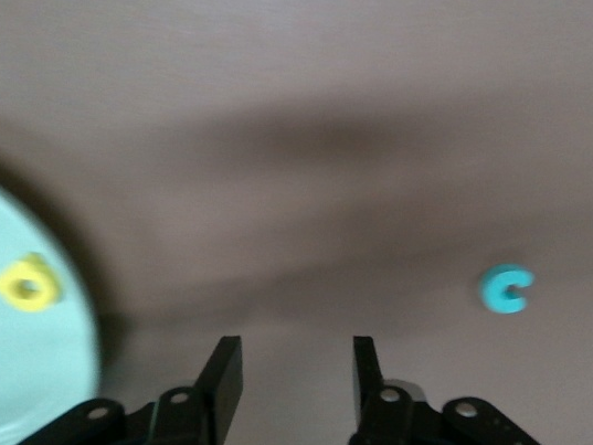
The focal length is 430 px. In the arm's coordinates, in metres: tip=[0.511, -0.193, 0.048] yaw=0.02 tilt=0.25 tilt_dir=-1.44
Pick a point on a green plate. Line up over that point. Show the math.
Green plate: pixel (11, 370)
Where the gripper would land: (298, 284)
Error right in the picture ≈ -0.149 m
Error up in the picture ≈ -0.039 m
Picture right, in the arm's axes = (cos(yaw), sin(yaw)) = (cos(0.02), sin(0.02)) = (1.000, 0.020)
Picture up, in the arm's axes = (-sin(yaw), cos(yaw)) = (-0.020, 1.000)
Move = error right × picture right + error up × picture up = -0.149 × (1.000, 0.020) + (-0.039) × (-0.020, 1.000) = (-0.148, -0.042) m
New position = tip + move = (0.511, -0.193) + (-0.148, -0.042) = (0.363, -0.235) m
Length of the move = √((-0.148)² + (-0.042)²) = 0.154 m
Lined up already (within 0.02 m)? 0.154 ≥ 0.02, so no
